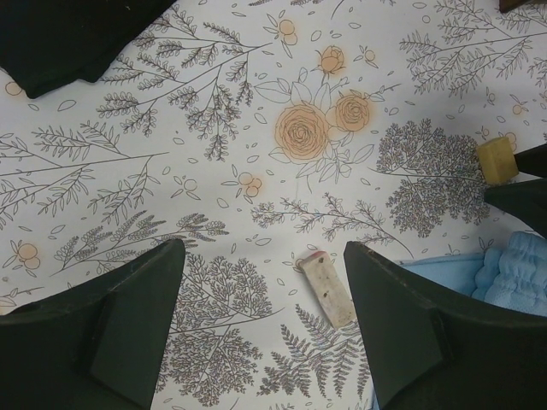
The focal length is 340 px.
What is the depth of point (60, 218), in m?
0.206
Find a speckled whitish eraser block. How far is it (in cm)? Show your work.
Location: (335, 301)
Opposite edges: (311, 256), (348, 323)
Apparent size = √((348 - 311)² + (323 - 256)²) = 77 px
Actual size ≈ 5.7 cm
Depth = focal length × actual size / apparent size = 340 × 5.7 / 77 = 25.2 cm
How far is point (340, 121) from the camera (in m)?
0.240
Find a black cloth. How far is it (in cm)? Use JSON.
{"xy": [55, 42], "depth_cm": 18.8}
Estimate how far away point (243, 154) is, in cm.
22.7
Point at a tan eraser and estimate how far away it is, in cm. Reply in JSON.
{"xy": [497, 158], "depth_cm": 25.6}
